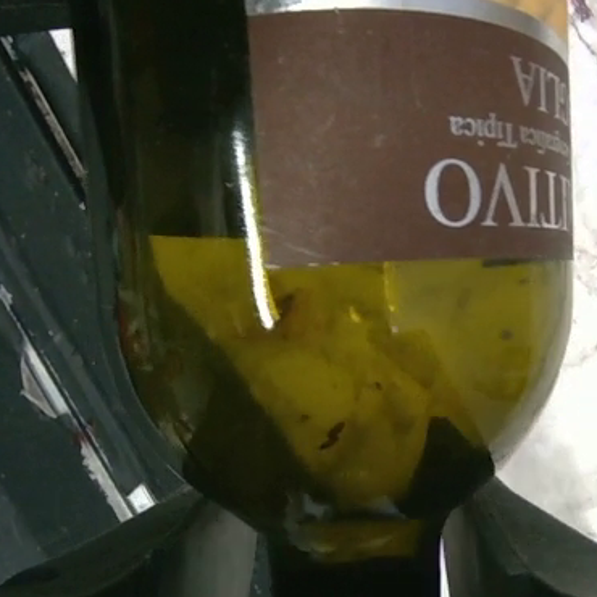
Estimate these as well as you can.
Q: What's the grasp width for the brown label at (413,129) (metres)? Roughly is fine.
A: About 0.03 metres across.
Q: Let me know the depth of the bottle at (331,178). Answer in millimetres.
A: About 72 millimetres from the camera.
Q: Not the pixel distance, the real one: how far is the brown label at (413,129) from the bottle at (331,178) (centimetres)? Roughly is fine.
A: My estimate is 1 centimetre.
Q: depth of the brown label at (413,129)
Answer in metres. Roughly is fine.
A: The brown label at (413,129) sits about 0.07 metres away.
